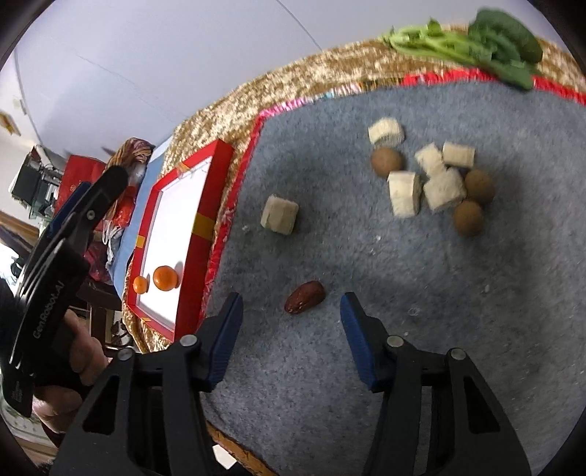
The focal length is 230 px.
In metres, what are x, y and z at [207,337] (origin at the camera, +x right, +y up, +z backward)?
(-0.033, -0.038, -0.080)

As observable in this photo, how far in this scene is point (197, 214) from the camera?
0.237 metres

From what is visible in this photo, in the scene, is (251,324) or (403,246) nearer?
(403,246)

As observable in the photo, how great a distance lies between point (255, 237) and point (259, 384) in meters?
0.129

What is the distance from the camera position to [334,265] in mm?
158

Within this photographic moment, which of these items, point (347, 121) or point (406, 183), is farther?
point (347, 121)

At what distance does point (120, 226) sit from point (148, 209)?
34.4 centimetres

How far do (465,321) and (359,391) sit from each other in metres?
0.076

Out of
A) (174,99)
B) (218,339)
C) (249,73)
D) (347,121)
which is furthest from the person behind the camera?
(174,99)

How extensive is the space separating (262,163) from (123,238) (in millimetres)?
675

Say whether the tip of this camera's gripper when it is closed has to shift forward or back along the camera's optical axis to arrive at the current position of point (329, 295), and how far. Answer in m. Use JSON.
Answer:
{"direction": "forward", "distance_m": 0.023}

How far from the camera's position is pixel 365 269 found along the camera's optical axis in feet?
0.472

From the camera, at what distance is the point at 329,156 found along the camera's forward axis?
18.1 cm

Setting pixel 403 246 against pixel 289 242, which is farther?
pixel 289 242

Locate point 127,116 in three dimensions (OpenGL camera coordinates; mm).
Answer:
(-488, 374, -465)

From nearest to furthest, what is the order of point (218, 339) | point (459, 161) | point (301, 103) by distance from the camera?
1. point (218, 339)
2. point (459, 161)
3. point (301, 103)

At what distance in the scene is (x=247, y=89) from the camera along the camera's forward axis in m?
0.309

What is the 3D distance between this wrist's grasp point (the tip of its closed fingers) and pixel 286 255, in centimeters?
6.0

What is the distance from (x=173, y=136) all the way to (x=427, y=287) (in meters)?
0.637

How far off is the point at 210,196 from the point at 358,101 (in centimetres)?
19.1

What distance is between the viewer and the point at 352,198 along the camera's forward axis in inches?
6.41

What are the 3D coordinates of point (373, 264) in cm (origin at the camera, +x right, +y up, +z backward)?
(5.5, -1.5, -14.2)

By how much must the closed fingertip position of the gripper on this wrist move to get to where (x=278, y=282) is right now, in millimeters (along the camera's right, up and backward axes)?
(-11, 4, -50)

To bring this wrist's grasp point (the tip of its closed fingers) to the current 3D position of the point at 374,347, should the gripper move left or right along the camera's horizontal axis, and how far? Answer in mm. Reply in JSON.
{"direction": "right", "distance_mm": 30}

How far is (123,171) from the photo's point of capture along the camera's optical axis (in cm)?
10.4

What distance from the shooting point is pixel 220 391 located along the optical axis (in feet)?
0.542

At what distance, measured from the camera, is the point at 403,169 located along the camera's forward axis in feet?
0.463
